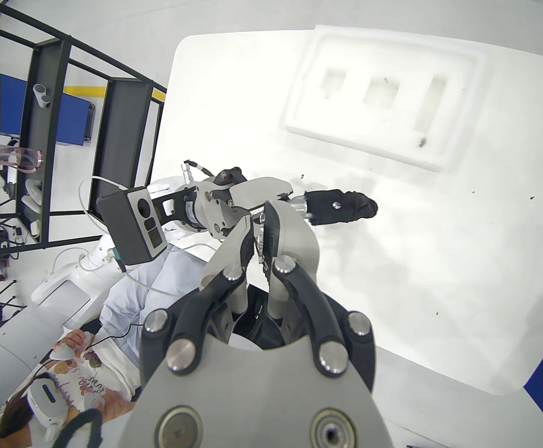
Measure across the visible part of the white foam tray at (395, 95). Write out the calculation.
True span ~ 21.8 cm
Edge pixels: (368, 152), (401, 32)
Span in the image = sqrt((401 - 368)**2 + (152 - 32)**2) = 124 px
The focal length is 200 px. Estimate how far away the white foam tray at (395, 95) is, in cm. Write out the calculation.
Depth = focal length * true span / span in the image = 200 * 21.8 / 124 = 35.2 cm
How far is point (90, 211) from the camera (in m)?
1.191
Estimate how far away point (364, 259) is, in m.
0.409
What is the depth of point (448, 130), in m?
0.313
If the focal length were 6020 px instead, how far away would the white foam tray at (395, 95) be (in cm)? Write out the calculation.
Depth = focal length * true span / span in the image = 6020 * 21.8 / 124 = 1058.4 cm
